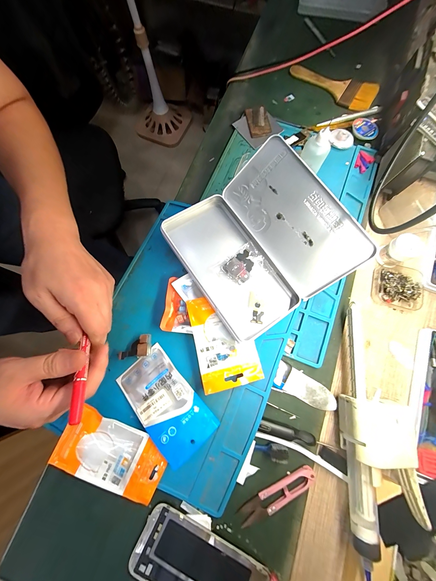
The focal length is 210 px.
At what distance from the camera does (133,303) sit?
302mm

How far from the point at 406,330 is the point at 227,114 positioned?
46.1 centimetres

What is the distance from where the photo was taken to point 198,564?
0.233 m

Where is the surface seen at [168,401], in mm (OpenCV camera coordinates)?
(-59, 132, 251)

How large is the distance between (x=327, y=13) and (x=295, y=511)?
84.3 centimetres

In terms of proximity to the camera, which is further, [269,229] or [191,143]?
[191,143]

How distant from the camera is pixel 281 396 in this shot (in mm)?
272

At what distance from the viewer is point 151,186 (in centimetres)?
132.4

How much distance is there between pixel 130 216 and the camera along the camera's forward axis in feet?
3.928

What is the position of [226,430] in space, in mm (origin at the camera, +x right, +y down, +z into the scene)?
(10, 167, 252)

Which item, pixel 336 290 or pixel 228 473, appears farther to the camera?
pixel 336 290

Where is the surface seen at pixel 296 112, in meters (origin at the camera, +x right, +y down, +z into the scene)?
(0.148, -0.334, 0.396)

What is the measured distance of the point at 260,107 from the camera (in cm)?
37.1

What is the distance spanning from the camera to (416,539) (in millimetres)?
221

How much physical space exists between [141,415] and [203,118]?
1.589 meters

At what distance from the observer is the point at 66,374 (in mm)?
193

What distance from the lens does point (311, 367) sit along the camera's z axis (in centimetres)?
28.0

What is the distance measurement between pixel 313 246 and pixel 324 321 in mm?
106

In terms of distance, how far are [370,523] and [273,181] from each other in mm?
395

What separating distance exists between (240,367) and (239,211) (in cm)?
21.5

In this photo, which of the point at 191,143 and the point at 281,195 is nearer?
the point at 281,195
